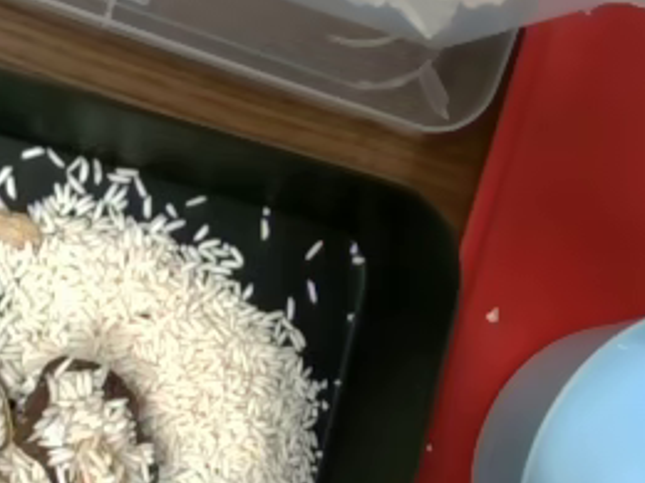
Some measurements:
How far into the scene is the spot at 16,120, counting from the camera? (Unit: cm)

It's 20.1 centimeters away.

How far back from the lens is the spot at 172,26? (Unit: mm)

Looks like 227 millimeters.

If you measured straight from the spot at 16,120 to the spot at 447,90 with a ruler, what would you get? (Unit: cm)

I'd say 12.7 centimeters.

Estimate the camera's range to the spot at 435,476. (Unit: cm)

Roughly 25.8 centimeters from the viewpoint.

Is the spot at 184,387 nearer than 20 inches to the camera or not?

Yes

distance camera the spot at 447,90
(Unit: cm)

Around 25.3 centimeters.

